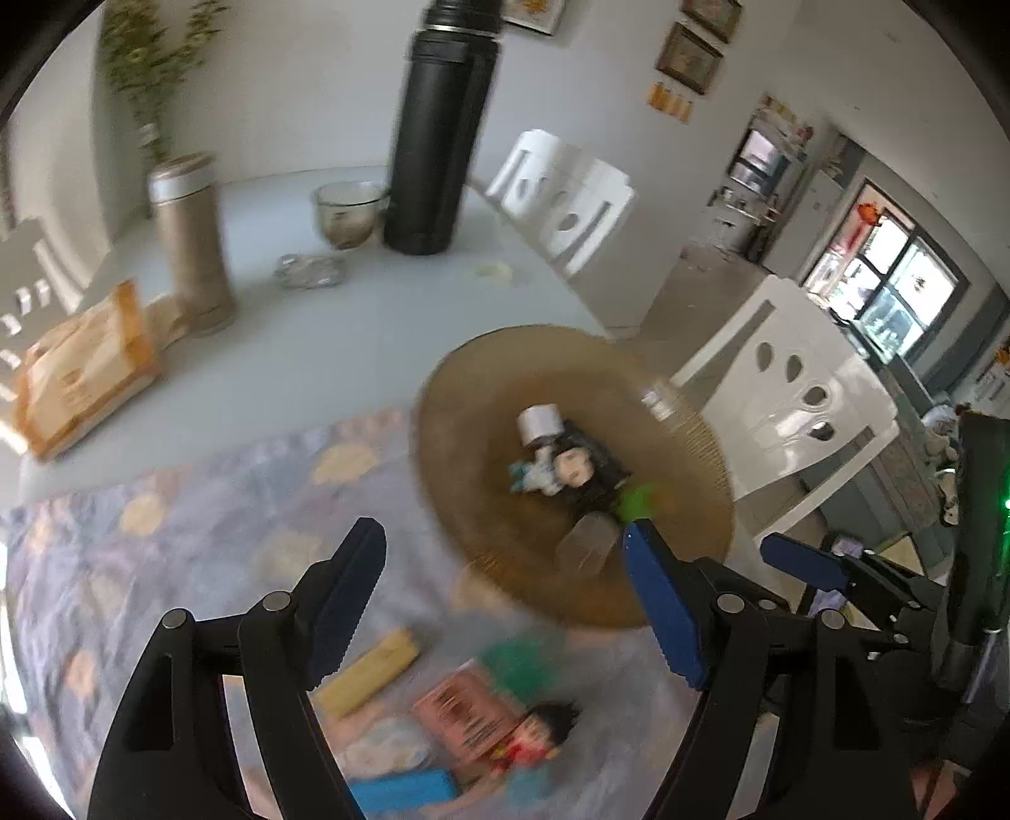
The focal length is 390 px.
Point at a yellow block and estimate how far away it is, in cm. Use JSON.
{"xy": [368, 671], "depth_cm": 20.1}
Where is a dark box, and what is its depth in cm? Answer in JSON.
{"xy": [599, 467], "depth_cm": 34.2}
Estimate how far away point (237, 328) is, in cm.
35.2
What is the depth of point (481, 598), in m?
0.261
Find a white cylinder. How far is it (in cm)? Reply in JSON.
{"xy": [539, 423], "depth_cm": 33.5}
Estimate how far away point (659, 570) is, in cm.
8.6
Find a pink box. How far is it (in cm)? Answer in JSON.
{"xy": [464, 718], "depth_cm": 19.0}
